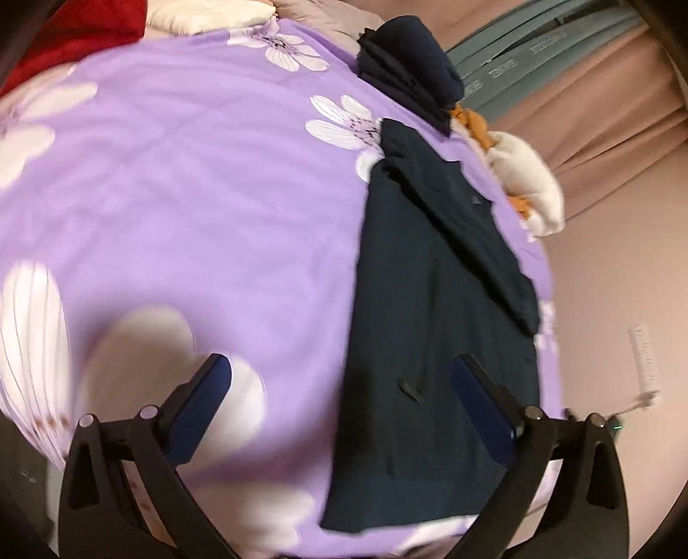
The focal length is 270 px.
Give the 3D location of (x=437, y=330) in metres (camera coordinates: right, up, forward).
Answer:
(0.094, -0.050, 0.252)

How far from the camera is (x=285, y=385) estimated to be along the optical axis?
5.92 inches

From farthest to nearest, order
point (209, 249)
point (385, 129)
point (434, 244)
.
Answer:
point (385, 129) > point (434, 244) > point (209, 249)

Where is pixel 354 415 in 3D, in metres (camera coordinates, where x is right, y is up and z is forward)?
(0.007, -0.091, 0.164)

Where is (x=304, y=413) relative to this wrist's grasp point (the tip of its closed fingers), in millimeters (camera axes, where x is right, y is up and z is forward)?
(-25, -48, 20)

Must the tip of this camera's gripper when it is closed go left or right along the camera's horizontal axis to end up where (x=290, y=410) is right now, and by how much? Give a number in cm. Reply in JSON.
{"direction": "left", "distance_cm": 3.3}

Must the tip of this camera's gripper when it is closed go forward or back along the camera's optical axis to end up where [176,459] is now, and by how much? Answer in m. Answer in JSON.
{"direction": "back", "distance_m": 0.077}

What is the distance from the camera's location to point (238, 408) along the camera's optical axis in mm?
129

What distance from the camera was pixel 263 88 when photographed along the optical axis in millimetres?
248

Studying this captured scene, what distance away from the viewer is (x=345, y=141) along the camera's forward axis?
0.31 m

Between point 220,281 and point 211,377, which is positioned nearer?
point 211,377

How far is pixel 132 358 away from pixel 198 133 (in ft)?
0.59

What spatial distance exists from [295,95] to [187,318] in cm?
31.2

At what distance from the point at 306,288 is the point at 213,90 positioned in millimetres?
231

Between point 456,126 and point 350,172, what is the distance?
603mm

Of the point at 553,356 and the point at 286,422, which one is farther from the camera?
the point at 553,356

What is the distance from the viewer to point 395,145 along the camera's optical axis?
0.33m

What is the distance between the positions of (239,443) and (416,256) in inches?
9.24

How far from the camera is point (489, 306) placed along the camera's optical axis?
348mm

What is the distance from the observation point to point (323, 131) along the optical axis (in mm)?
288

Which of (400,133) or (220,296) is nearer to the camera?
(220,296)

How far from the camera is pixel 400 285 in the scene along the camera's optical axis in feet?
0.77

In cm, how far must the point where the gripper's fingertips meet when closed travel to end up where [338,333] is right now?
5.8

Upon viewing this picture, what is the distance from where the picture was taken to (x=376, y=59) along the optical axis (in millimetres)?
503

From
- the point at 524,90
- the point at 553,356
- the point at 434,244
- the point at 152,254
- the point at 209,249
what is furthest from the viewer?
the point at 524,90

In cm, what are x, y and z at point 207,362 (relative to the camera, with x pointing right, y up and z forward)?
(-5.7, -3.4, 9.7)

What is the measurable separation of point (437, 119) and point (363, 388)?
2.322 feet
